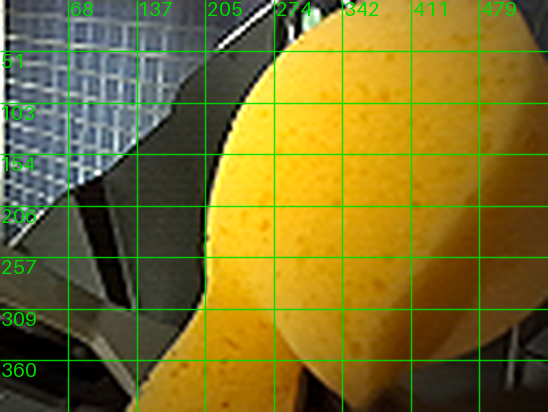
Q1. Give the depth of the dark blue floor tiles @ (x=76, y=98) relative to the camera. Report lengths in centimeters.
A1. Around 84.0 cm.

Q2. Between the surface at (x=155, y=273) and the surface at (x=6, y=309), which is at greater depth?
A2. The surface at (x=155, y=273).

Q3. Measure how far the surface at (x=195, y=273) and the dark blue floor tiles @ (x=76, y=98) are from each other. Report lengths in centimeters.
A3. My estimate is 64.0 cm.

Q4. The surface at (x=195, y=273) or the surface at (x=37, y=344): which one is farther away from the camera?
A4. The surface at (x=195, y=273) is deeper.

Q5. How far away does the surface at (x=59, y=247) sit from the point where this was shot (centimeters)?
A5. 49.2 cm, roughly.

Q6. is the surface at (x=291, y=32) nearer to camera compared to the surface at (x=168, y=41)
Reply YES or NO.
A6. YES

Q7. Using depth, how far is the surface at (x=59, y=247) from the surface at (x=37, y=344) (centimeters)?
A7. Roughly 26.8 cm in a straight line.

